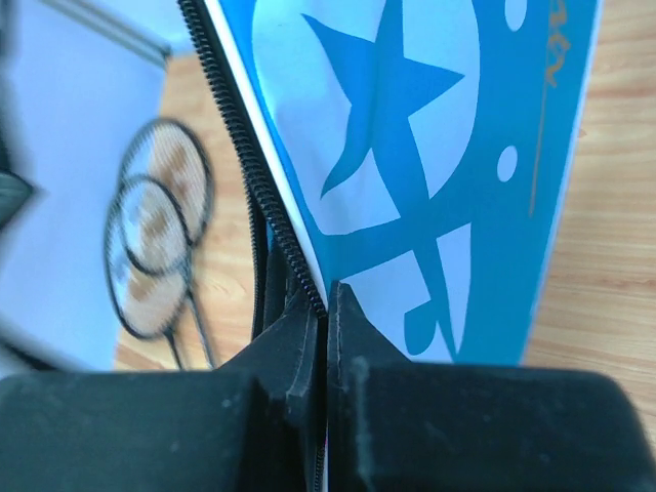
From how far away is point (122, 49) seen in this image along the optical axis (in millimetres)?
667

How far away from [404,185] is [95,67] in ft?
2.15

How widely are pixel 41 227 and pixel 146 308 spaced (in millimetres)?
182

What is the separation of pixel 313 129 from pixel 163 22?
25.00 inches

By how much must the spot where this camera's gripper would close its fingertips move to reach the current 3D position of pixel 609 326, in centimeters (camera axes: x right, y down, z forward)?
(21.1, 4.1, 16.8)

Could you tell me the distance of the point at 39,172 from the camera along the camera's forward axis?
0.59 metres

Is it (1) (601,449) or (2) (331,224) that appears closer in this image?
(1) (601,449)

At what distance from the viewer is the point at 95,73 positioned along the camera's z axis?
2.094 ft

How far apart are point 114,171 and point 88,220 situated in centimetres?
8.6

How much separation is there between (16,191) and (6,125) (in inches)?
19.11

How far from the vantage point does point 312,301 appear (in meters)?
0.12

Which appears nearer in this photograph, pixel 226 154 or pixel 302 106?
pixel 302 106

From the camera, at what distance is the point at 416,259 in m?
0.17

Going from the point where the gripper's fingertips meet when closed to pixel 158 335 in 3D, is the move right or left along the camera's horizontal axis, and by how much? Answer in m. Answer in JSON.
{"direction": "left", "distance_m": 0.222}

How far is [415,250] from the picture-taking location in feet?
0.54

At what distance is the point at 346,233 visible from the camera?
136mm

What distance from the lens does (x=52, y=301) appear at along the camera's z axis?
623 millimetres

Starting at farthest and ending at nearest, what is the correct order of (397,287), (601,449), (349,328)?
1. (397,287)
2. (349,328)
3. (601,449)

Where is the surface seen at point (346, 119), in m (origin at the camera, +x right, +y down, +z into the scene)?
(0.006, -0.037, 0.129)

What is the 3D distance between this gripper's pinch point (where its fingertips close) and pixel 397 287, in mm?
34

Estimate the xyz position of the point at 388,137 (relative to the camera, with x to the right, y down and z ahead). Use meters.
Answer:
(0.020, -0.036, 0.145)

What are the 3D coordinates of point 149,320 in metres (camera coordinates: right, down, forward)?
(-0.248, 0.103, 0.606)

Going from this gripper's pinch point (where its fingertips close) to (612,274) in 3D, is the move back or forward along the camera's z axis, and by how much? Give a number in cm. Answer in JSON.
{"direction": "forward", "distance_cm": 17.2}

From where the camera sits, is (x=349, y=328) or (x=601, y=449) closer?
(x=601, y=449)

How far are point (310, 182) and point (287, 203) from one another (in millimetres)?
13

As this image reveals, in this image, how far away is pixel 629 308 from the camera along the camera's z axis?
313 mm

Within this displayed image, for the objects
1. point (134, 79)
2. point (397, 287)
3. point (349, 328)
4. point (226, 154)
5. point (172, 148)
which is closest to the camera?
point (349, 328)
